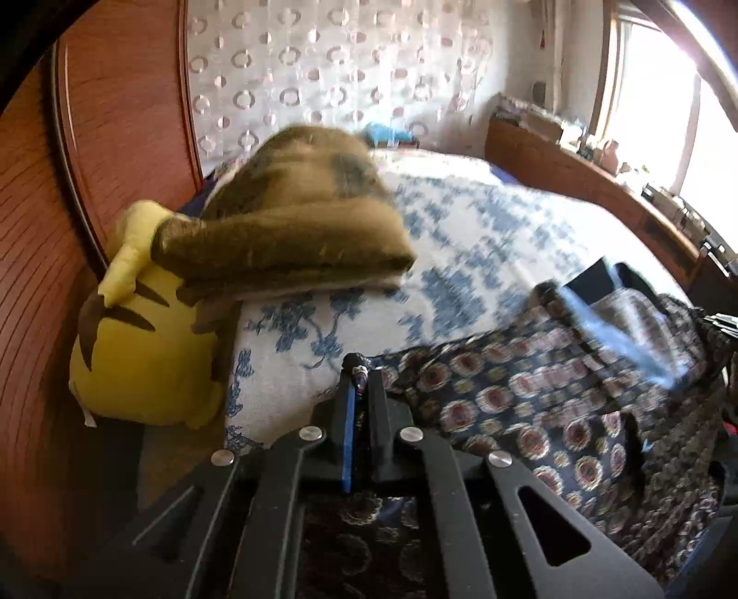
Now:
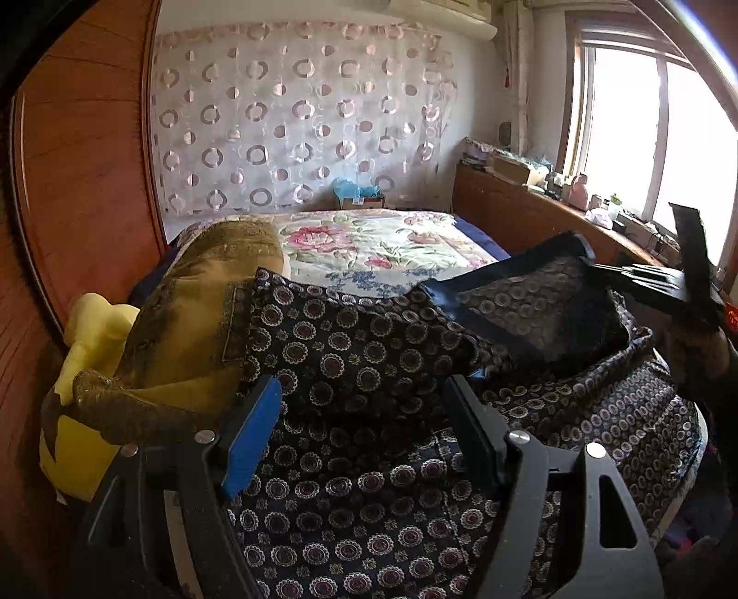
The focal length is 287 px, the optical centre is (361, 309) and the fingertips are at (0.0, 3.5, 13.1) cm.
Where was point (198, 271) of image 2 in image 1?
[293, 149]
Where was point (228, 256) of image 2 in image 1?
[316, 144]
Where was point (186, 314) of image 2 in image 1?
[292, 172]
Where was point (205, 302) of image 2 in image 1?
[311, 165]
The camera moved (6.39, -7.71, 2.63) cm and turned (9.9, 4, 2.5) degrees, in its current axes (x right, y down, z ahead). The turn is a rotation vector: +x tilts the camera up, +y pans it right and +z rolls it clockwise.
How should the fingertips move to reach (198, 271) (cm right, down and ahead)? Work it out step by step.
In image 1: (293, 149)
Lens distortion: too large to triangulate
Depth by eye ≈ 24.8 cm
Right of the camera ≈ -16.0 cm
Down from the camera ≈ -3.8 cm
Offset = (right, down, depth) − fingertips = (-16.0, -3.8, 24.8) − (0.0, 3.5, 13.1) = (-16.0, -7.3, 11.7) cm
Between the fingers? no
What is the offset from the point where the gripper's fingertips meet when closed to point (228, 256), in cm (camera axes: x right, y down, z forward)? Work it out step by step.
In image 1: (316, 144)
Lens distortion: too large to triangulate
Depth by eye ≈ 27.5 cm
Right of the camera ≈ -13.9 cm
Down from the camera ≈ -5.6 cm
Offset = (right, down, depth) − fingertips = (-13.9, -5.6, 27.5) − (0.0, 3.5, 13.1) = (-13.9, -9.1, 14.4) cm
Between the fingers? no
